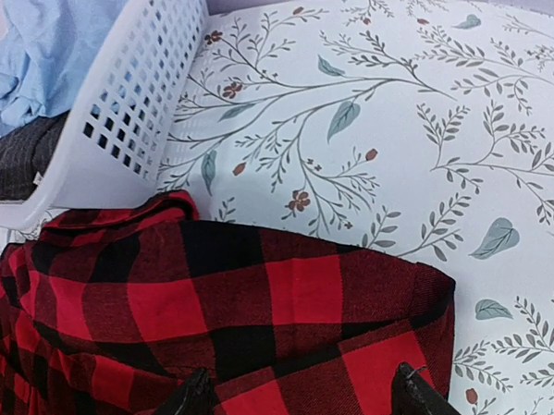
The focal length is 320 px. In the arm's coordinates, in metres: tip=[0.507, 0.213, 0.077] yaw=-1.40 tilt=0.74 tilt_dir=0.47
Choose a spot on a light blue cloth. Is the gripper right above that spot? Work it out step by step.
Light blue cloth: at (54, 39)
Spot straight below the gripper: (331, 354)
Gap right in the picture ≈ -0.183 m
Gap up in the picture ≈ 0.207 m
Picture right, in the arm's axes = (cos(yaw), sin(yaw)) = (cos(-1.40), sin(-1.40)) = (0.170, -0.985)
Picture up, in the arm's axes = (-sin(yaw), cos(yaw)) = (0.985, 0.170)
Move = gap right × picture right + gap up × picture up = -0.183 × (0.170, -0.985) + 0.207 × (0.985, 0.170) = (0.173, 0.215) m
Goal = tip + move = (0.507, 0.213) + (0.173, 0.215) = (0.680, 0.428) m
Distance to move = √(0.173² + 0.215²) = 0.276 m
Lined up (within 0.02 m)? 0.276 ≥ 0.02, so no
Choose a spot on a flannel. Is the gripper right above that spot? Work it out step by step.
Flannel: at (126, 300)
Spot straight below the gripper: (331, 354)
Gap right in the picture ≈ -0.104 m
Gap up in the picture ≈ 0.025 m
Picture right, in the arm's axes = (cos(yaw), sin(yaw)) = (cos(-1.40), sin(-1.40)) = (0.170, -0.985)
Picture up, in the arm's axes = (-sin(yaw), cos(yaw)) = (0.985, 0.170)
Move = gap right × picture right + gap up × picture up = -0.104 × (0.170, -0.985) + 0.025 × (0.985, 0.170) = (0.007, 0.107) m
Goal = tip + move = (0.507, 0.213) + (0.007, 0.107) = (0.514, 0.320) m
Distance to move = √(0.007² + 0.107²) = 0.107 m
Lined up (within 0.02 m)? 0.107 ≥ 0.02, so no
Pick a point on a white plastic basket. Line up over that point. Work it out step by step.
White plastic basket: at (105, 162)
Spot straight below the gripper: (331, 354)
Gap right in the picture ≈ -0.109 m
Gap up in the picture ≈ 0.098 m
Picture right, in the arm's axes = (cos(yaw), sin(yaw)) = (cos(-1.40), sin(-1.40)) = (0.170, -0.985)
Picture up, in the arm's axes = (-sin(yaw), cos(yaw)) = (0.985, 0.170)
Move = gap right × picture right + gap up × picture up = -0.109 × (0.170, -0.985) + 0.098 × (0.985, 0.170) = (0.078, 0.124) m
Goal = tip + move = (0.507, 0.213) + (0.078, 0.124) = (0.585, 0.337) m
Distance to move = √(0.078² + 0.124²) = 0.146 m
Lined up before the move (within 0.02 m)? 0.146 ≥ 0.02, so no
